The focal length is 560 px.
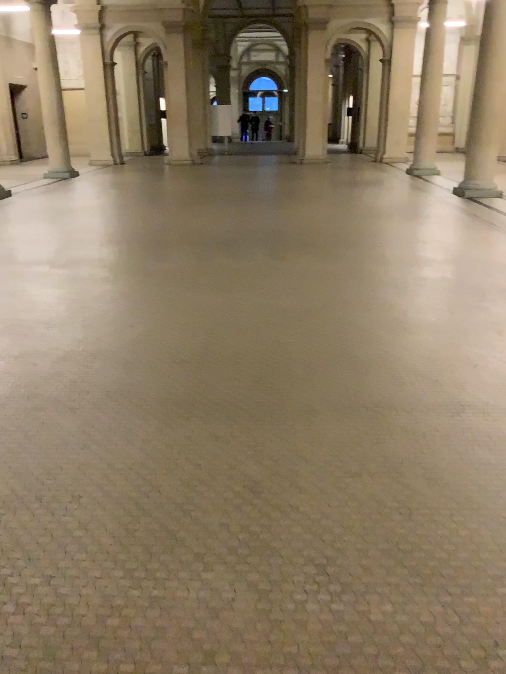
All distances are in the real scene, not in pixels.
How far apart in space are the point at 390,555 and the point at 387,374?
1.56m

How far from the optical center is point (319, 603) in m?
1.81

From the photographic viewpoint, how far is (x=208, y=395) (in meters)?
3.20

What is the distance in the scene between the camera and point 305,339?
12.9ft

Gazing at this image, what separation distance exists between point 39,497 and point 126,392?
3.21ft

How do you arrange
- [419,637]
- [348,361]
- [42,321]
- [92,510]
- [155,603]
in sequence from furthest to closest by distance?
[42,321] > [348,361] > [92,510] > [155,603] > [419,637]

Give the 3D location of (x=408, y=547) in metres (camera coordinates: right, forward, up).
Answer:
(0.57, 2.04, -0.80)

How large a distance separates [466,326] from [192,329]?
2.04 metres

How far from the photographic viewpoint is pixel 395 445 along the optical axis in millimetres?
2674

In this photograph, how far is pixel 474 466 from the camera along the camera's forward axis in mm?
2506

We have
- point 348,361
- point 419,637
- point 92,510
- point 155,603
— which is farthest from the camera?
point 348,361

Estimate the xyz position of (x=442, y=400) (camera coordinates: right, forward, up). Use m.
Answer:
(1.06, 3.11, -0.39)

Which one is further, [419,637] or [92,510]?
[92,510]

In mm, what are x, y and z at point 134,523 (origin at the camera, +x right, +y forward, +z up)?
(-455, 2164, -753)

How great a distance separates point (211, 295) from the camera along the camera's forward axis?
16.0 feet

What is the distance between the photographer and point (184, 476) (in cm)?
245

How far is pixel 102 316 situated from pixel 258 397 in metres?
1.82

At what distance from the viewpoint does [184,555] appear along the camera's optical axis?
201 centimetres

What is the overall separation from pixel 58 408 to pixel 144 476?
868 millimetres

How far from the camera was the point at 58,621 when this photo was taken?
1.75 metres

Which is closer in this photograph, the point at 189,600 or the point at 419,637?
the point at 419,637

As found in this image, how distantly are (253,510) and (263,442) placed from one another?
1.70ft

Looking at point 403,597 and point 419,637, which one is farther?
point 403,597
